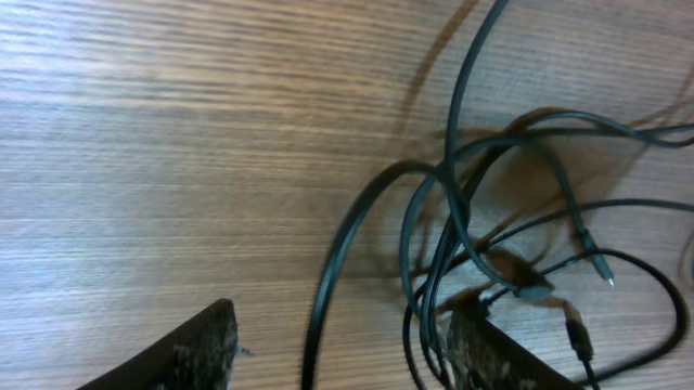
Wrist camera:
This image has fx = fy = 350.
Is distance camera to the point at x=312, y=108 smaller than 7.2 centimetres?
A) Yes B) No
B
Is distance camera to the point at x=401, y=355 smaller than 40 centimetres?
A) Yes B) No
A
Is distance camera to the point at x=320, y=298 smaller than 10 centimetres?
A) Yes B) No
B
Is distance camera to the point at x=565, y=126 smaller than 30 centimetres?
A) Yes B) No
A
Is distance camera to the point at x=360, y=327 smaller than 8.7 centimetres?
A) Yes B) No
B
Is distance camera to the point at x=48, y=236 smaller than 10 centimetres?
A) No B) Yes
A
